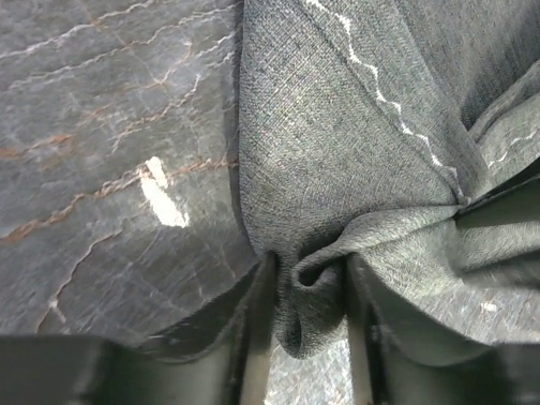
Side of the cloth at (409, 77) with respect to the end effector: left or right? right
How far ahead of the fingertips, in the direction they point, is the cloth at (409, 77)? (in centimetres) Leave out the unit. 8.1
